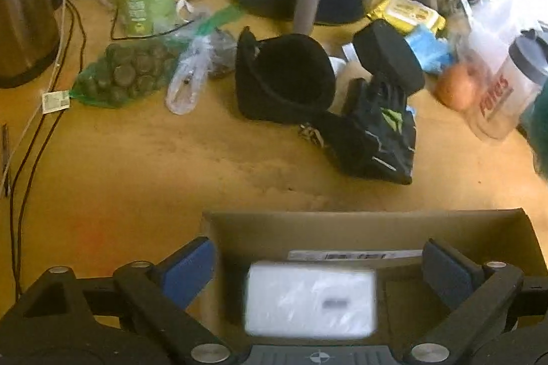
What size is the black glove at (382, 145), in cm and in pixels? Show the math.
True span ≈ 13.8 cm
Endpoints: (348, 94), (409, 184)
Apparent span = sqrt((409 - 348)^2 + (184 - 94)^2) = 109 px
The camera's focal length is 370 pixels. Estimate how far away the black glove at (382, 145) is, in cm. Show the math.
Distance = focal length * true span / apparent span = 370 * 13.8 / 109 = 46.8 cm
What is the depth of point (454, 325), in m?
0.06
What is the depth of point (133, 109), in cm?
44.8
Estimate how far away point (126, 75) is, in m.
0.43
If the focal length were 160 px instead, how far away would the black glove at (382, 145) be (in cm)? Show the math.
Distance = focal length * true span / apparent span = 160 * 13.8 / 109 = 20.3 cm
